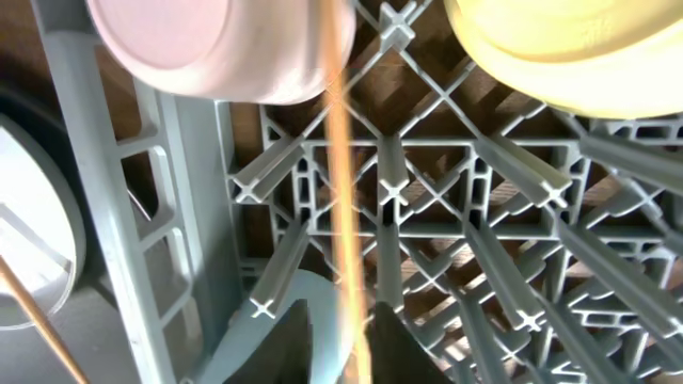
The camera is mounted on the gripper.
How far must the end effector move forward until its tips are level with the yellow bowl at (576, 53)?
approximately 3 centimeters

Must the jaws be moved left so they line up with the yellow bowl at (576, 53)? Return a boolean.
false

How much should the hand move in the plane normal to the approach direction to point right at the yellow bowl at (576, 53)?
right by 7 centimeters, then up by 7 centimeters

